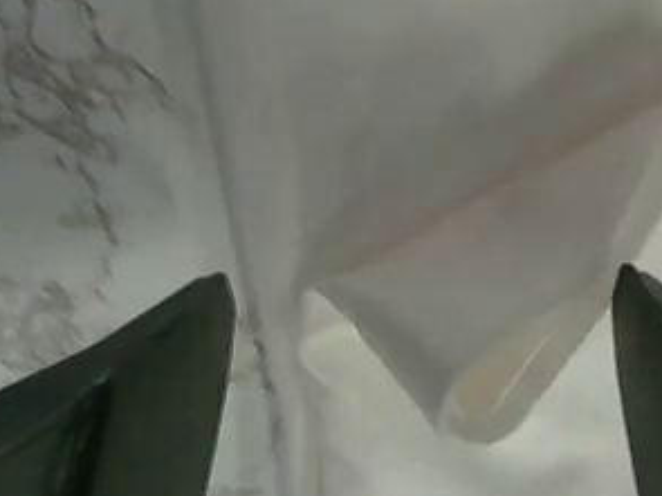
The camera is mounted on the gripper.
How far is pixel (396,48) from where the picture was taken? Report lengths in centimetres. approx. 15.8cm
What is the distance between the camera and pixel (247,373)? Report lengths in centimetres. approx. 19.2cm
Pixel (135,52) and pixel (297,295): which one is nearer to the camera? pixel (135,52)
